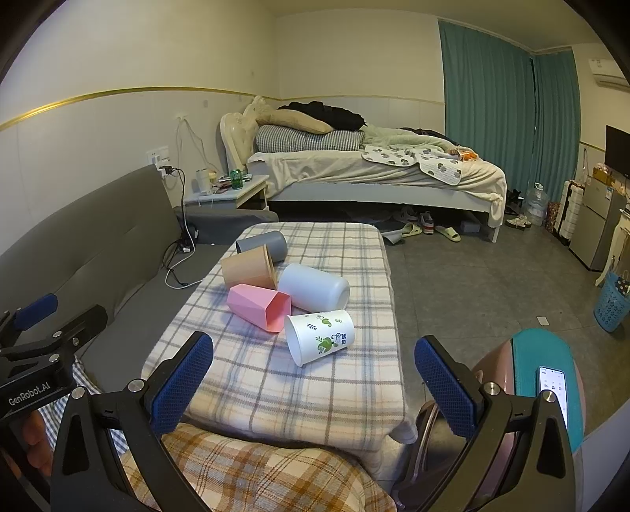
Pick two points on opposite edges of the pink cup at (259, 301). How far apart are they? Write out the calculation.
Physical size ≈ 6.0 cm
Edges: (254, 325), (263, 288)
Size in pixels = √((263 − 254)² + (325 − 288)²) = 38 px
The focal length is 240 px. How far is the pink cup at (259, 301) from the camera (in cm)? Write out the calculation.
Distance from the camera = focal length × physical size ÷ size in pixels = 240 × 6.0 ÷ 38 = 37.9 cm
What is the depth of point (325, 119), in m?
1.68
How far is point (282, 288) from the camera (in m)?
0.39
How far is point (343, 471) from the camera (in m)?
0.20
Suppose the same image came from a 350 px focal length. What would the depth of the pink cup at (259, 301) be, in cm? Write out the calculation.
Distance from the camera = focal length × physical size ÷ size in pixels = 350 × 6.0 ÷ 38 = 55.3 cm
